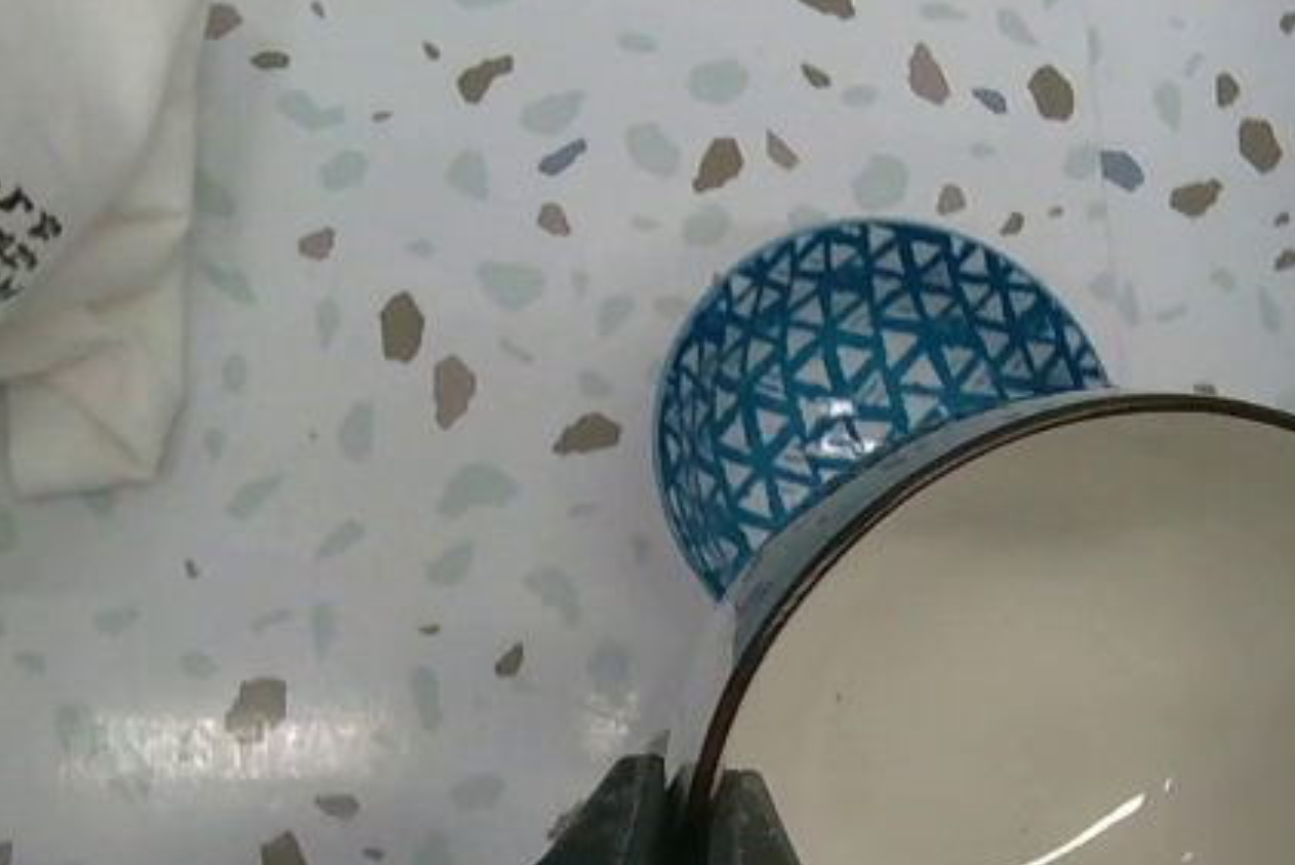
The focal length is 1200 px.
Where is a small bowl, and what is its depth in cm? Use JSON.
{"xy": [850, 337], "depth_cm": 33.0}
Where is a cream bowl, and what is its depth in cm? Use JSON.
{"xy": [1130, 703], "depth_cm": 18.3}
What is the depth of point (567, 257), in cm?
34.6
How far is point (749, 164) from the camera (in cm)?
35.9
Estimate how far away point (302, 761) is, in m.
0.314
